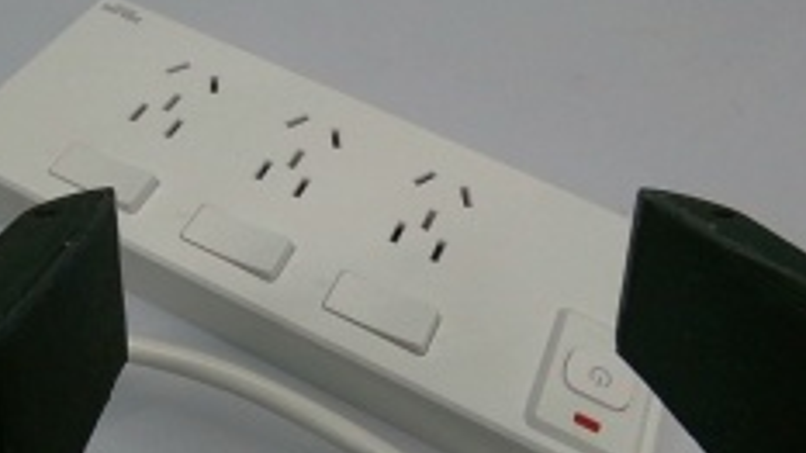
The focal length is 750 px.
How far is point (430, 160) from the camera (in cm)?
23.7
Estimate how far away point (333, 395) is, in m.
0.213
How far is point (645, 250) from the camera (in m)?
0.099
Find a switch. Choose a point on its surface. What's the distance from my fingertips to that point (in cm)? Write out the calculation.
Where the fingertips would meet: pixel (392, 245), depth: about 11.2 cm
Switch: pixel (247, 243), depth: about 20.9 cm
Forward = object depth - fingertip depth = 20.9 - 11.2 = 9.7 cm
Right of the fingertips: about -3.2 cm
Down from the fingertips: about 0.1 cm
Total distance = sqrt(forward^2 + right^2 + down^2) = sqrt(9.7^2 + (-3.2)^2 + 0.1^2) = 10.2 cm
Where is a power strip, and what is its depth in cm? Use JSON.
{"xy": [358, 247], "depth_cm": 21.5}
